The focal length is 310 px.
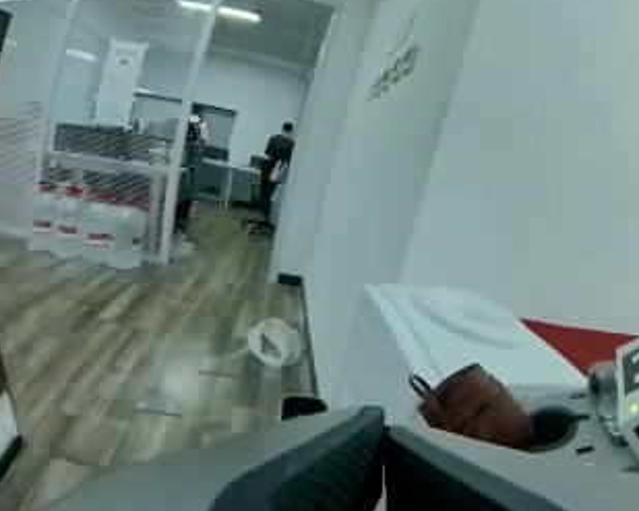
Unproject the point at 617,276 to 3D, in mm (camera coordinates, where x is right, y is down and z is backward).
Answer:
(1035, 61, -792)

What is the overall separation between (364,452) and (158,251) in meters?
2.88

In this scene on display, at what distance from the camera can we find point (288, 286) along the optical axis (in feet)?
9.06

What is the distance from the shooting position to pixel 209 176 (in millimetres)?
4794

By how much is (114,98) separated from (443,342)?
9.645ft

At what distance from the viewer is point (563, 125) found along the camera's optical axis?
0.64 m

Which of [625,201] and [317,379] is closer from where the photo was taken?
[625,201]

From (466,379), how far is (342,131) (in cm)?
214.6

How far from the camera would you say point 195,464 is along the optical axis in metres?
0.07

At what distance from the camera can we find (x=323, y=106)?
237.4cm

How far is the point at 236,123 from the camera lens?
14.929 feet

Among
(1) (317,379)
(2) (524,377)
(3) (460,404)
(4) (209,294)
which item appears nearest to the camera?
(3) (460,404)

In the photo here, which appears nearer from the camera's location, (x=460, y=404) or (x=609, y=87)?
(x=460, y=404)

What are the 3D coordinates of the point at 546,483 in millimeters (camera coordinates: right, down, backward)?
(52, 55, -51)

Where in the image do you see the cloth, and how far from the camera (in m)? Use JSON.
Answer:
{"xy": [480, 406], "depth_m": 0.196}

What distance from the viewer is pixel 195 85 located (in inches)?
91.16

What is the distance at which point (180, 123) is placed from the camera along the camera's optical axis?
235.1cm

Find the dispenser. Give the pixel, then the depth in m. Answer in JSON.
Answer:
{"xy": [445, 325], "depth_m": 0.374}

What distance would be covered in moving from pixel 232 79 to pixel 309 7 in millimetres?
2314
